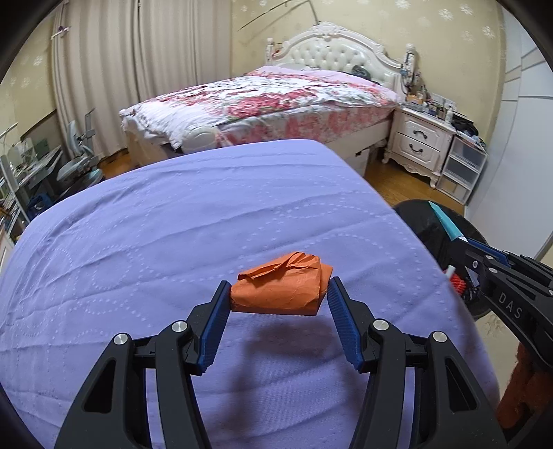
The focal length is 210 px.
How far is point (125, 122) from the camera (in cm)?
124.8
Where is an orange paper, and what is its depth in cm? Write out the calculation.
Location: (290, 284)
Endpoints: (238, 281), (327, 284)
Size in the image = sqrt((327 - 238)^2 + (284 - 281)^2) = 89 px
Real size: about 5.1 cm
Distance = focal length * real size / size in the image = 210 * 5.1 / 89 = 12.0 cm
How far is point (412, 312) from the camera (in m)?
0.139
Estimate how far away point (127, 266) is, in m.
0.174
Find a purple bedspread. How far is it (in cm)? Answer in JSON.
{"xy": [125, 256], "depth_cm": 18.3}
